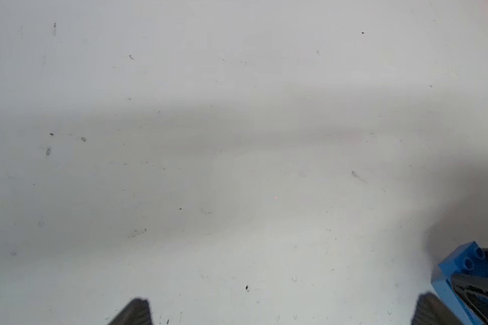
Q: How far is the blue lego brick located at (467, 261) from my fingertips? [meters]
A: 0.228 m away.
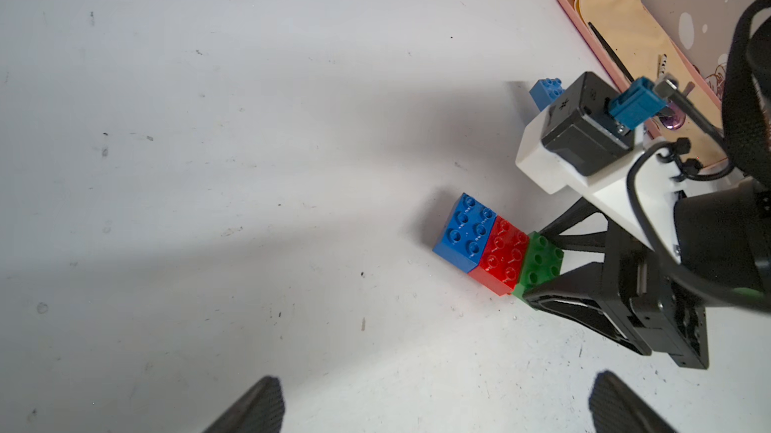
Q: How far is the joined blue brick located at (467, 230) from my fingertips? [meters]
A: 0.170 m away.
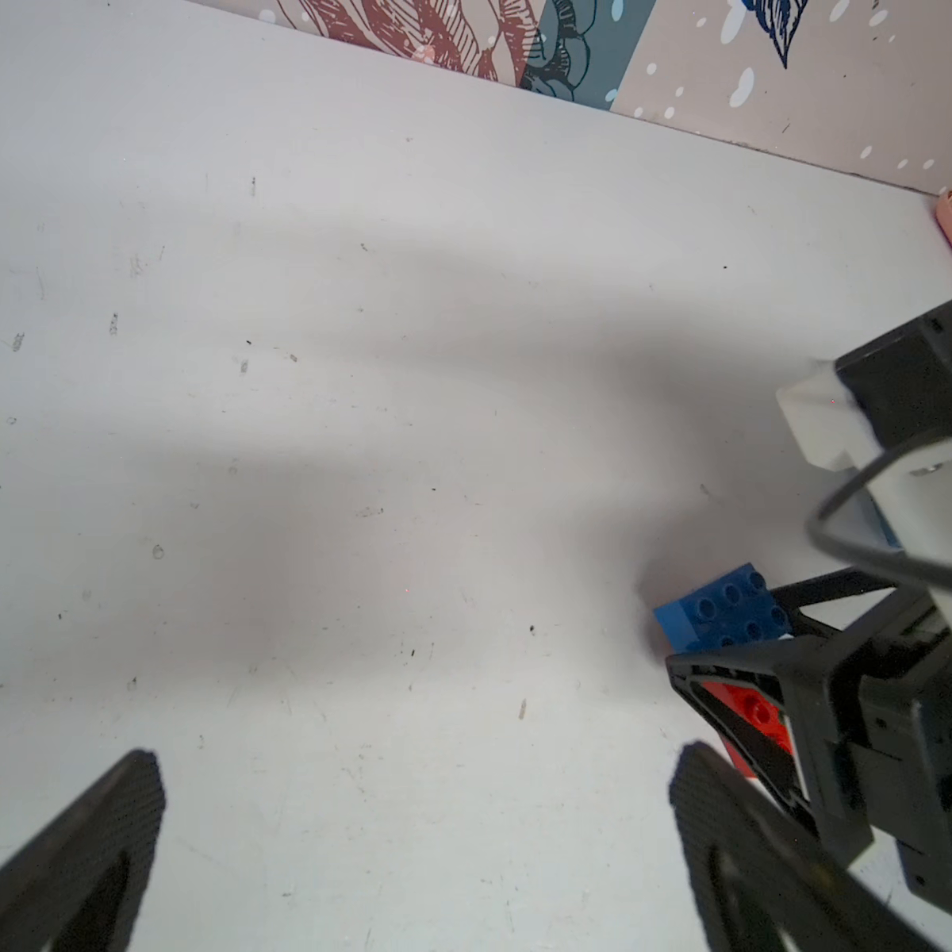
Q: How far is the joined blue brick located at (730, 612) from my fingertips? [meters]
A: 0.203 m away.
